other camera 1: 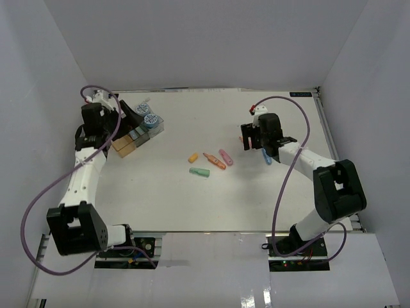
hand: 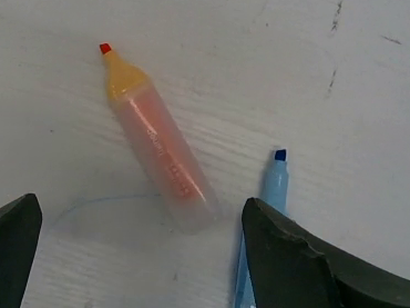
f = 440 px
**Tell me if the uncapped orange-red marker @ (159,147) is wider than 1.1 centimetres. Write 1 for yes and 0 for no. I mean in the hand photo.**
1

